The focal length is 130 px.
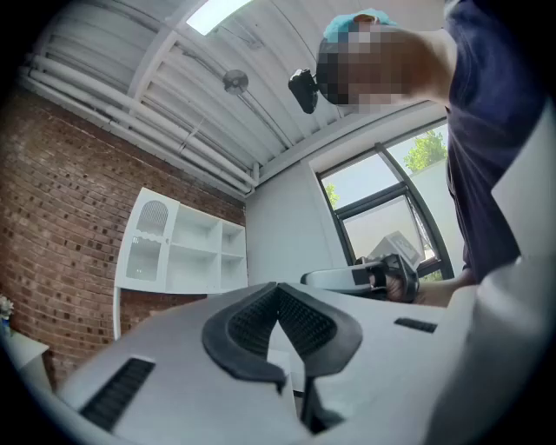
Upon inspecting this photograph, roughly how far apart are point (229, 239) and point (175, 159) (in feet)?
3.631

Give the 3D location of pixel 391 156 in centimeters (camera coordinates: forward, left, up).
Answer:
(118.3, -135.3, 76.3)

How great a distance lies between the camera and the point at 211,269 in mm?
1007

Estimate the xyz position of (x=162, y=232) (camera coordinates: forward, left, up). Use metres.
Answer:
(0.702, 0.756, -0.078)

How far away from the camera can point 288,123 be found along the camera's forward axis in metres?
1.378

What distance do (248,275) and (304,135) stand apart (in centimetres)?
192.4

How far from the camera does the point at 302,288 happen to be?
95 mm

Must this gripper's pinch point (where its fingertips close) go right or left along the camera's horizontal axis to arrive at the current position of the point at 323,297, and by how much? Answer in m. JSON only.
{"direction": "right", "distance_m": 0.022}

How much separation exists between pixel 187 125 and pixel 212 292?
1.736 meters

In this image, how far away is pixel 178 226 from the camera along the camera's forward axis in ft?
3.335

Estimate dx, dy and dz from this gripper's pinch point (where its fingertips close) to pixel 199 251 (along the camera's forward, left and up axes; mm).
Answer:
(827, 628, -192)

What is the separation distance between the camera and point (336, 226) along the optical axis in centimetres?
131.3

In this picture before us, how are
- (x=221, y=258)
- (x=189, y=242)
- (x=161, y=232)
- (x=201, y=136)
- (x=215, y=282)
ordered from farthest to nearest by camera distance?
(x=201, y=136) > (x=221, y=258) > (x=189, y=242) > (x=215, y=282) > (x=161, y=232)

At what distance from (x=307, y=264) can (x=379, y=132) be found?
5.827 ft

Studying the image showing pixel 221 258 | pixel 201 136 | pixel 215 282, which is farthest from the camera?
pixel 201 136

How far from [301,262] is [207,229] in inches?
39.25

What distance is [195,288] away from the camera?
0.946 m

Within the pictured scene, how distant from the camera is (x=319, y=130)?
1.445 meters

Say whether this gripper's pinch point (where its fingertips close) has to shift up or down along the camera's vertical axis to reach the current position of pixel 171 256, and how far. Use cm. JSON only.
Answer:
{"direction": "down", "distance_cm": 23.9}

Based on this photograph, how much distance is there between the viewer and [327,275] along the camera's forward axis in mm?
159

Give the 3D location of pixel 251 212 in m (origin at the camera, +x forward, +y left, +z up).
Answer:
(1.886, 0.383, 0.120)

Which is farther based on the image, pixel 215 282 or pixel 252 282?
pixel 252 282

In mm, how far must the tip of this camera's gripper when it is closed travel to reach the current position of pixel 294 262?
1211

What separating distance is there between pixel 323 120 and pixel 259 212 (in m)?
1.467

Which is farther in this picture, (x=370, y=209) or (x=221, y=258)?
(x=370, y=209)

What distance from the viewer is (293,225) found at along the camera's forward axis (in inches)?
55.51

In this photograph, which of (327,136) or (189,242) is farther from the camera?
(327,136)
